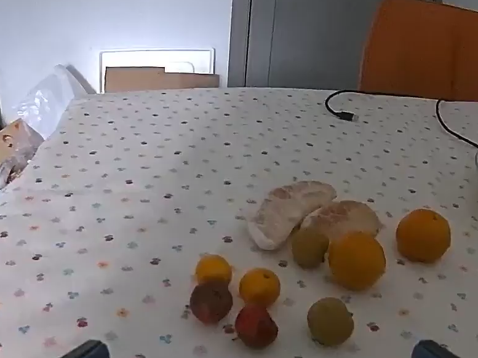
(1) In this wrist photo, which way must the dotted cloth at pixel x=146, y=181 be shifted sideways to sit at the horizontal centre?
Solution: Right
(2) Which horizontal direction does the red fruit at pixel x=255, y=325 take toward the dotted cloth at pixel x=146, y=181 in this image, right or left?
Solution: Left
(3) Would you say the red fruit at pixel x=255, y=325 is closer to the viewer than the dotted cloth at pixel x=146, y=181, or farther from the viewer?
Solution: Closer
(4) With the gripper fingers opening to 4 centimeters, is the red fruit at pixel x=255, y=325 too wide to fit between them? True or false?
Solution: False
